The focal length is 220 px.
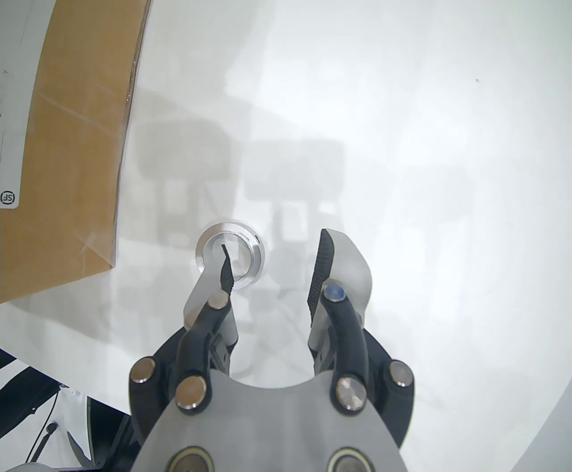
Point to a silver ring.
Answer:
[231, 257]

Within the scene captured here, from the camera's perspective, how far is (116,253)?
0.605 ft

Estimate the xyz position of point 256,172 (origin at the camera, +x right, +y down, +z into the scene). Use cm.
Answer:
(-2.0, -4.4, 16.0)

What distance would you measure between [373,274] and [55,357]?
32.4 centimetres

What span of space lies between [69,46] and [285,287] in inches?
8.00

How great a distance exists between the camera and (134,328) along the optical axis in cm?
19.1

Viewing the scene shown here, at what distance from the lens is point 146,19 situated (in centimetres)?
15.7

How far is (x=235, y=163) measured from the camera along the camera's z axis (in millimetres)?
161

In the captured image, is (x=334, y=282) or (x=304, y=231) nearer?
(x=334, y=282)

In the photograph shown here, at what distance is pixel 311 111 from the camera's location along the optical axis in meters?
0.15

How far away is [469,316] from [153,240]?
0.25 metres

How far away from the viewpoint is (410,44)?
137 mm

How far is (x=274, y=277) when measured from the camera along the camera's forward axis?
6.66 inches

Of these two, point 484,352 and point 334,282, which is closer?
point 334,282

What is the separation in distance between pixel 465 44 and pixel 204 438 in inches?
9.60

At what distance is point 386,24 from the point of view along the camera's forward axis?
137 millimetres

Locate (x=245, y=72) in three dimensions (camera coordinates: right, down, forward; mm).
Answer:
(-28, -115, 152)
